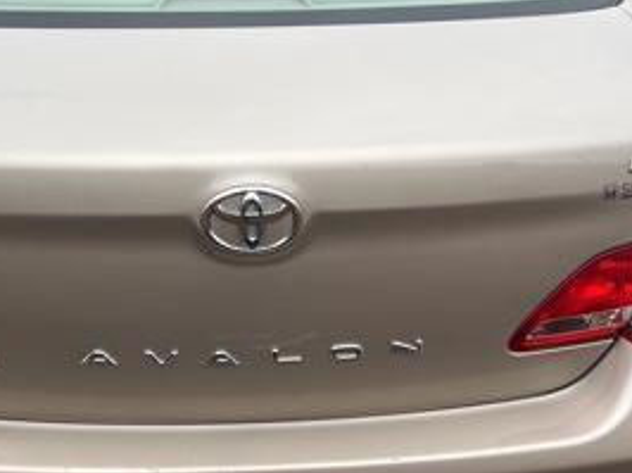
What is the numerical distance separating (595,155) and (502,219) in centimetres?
18

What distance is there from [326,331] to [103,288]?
35 centimetres

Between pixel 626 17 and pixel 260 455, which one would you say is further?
pixel 626 17

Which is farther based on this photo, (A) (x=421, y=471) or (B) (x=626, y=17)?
(B) (x=626, y=17)

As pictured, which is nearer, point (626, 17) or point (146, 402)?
point (146, 402)

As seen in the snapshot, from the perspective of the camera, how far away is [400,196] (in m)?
1.99

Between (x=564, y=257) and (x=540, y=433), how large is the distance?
10.9 inches

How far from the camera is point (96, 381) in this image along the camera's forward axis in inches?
80.4

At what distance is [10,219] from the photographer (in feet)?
6.41

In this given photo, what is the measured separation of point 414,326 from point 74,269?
1.73 feet

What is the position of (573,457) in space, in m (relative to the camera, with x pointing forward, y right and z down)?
(2.08, 0.40, 0.34)

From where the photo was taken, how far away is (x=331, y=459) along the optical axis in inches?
80.0

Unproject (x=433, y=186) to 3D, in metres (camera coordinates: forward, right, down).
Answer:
(2.00, 0.18, -0.07)

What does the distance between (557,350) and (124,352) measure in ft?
2.26

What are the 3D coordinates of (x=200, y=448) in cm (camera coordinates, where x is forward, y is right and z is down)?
(204, -18, 33)

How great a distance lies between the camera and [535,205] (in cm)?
205

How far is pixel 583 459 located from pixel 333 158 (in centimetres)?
61

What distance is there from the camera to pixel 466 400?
213 centimetres

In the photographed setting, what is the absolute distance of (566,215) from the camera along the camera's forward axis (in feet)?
6.79

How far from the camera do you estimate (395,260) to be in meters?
2.02

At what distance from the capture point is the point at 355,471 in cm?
202
